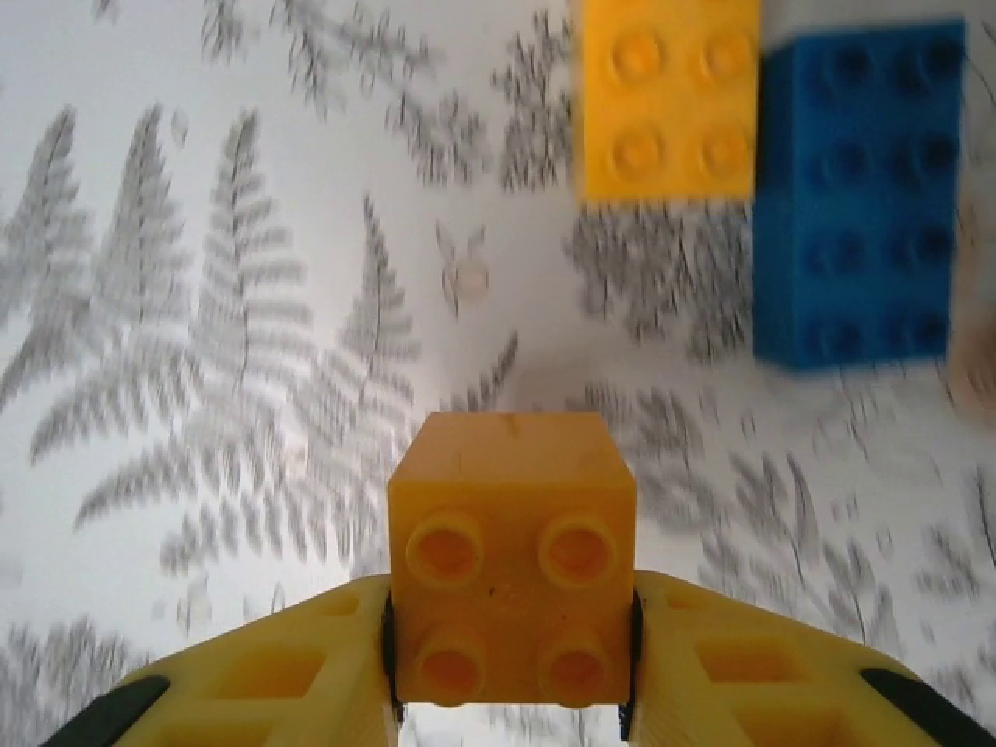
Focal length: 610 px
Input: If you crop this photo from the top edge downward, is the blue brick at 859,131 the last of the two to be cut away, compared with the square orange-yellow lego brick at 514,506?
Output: no
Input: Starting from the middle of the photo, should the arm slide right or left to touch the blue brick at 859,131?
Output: right
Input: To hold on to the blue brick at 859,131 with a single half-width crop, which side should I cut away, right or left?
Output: left
